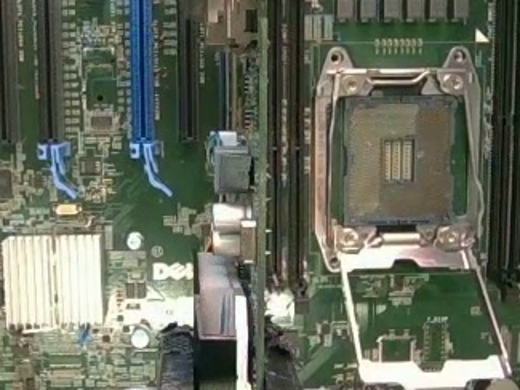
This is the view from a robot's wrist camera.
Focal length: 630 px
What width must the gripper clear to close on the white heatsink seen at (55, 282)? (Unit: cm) It measures about 4.5 centimetres.
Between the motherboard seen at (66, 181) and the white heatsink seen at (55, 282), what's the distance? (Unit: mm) Around 46 millimetres, point to point.
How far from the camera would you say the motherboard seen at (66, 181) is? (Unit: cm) Roughly 28.7 centimetres.
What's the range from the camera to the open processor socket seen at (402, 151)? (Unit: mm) It's 287 millimetres away.
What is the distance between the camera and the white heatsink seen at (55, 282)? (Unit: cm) The white heatsink seen at (55, 282) sits about 28.8 centimetres away.
